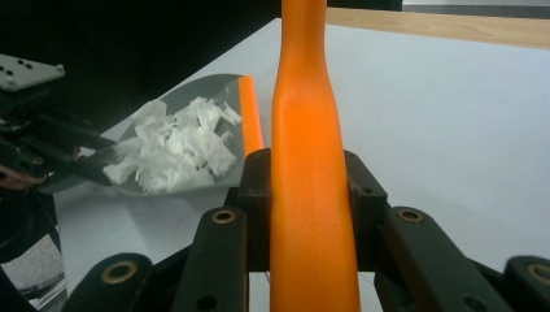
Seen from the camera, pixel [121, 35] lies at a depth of 0.94 meters.
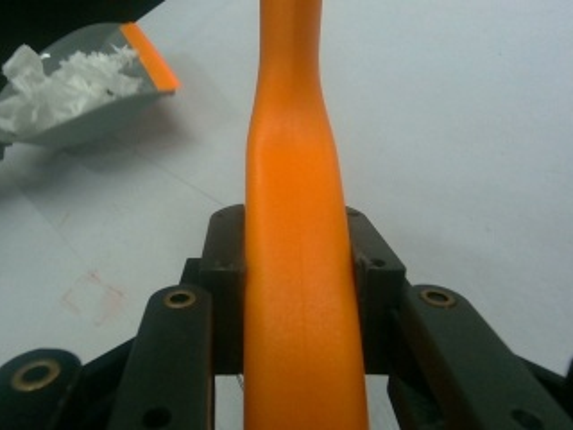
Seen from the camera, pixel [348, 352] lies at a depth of 0.07 meters.
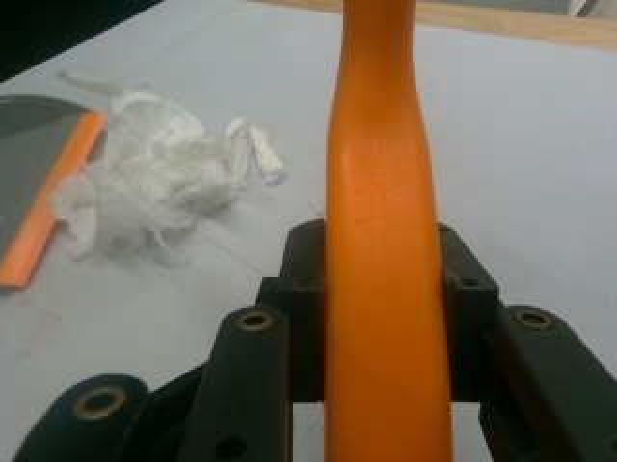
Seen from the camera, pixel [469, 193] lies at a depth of 0.24 meters.
